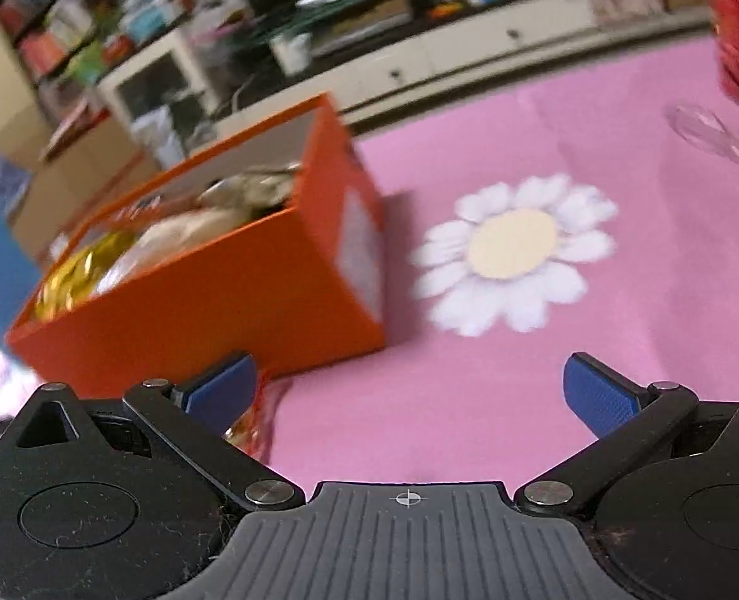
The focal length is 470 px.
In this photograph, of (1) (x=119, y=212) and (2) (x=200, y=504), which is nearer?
(2) (x=200, y=504)

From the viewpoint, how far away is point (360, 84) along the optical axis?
4.808ft

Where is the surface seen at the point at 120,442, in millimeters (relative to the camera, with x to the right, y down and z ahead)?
(-51, 30, 85)

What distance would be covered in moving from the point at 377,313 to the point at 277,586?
0.767ft

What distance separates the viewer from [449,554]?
50mm

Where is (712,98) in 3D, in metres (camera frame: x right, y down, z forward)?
(0.287, -0.163, 0.293)

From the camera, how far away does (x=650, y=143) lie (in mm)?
293

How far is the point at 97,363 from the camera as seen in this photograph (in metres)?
0.296

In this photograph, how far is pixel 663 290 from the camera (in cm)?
21.2

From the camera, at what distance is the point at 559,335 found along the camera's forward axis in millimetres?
227

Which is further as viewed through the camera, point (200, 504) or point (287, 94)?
point (287, 94)

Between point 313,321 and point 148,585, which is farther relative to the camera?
point 313,321

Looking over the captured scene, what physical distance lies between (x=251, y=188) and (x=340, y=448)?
0.544 ft

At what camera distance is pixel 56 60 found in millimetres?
1798

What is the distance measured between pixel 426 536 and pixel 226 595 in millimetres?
25

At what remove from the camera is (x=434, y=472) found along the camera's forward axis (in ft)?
0.679

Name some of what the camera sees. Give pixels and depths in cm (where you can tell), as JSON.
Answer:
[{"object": "packet", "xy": [249, 427]}, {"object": "orange box", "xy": [227, 291], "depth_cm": 24.3}]

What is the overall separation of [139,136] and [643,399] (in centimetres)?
200.2
